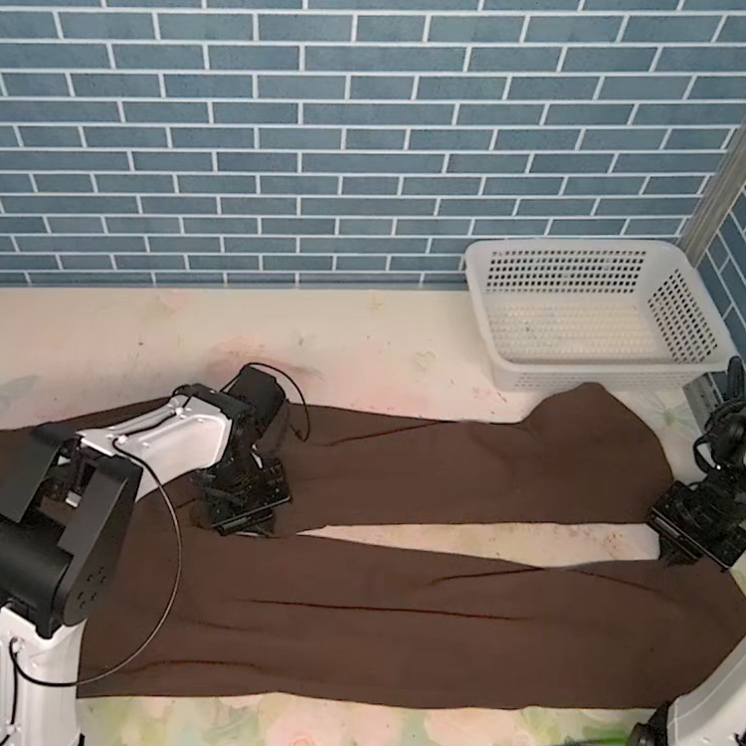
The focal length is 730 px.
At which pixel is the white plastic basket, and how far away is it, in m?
(550, 314), 1.199 m
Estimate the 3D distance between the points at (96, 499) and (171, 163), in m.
0.677
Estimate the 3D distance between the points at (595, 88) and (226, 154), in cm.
51.8
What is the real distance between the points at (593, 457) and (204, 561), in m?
0.547
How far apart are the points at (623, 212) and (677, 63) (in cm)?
25.3
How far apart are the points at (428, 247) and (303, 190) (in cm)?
24.0
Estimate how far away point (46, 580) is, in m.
0.519
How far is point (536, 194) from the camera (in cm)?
112.8
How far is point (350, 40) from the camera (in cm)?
93.5
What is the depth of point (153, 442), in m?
0.609
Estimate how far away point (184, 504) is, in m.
0.933
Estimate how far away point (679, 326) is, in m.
1.124
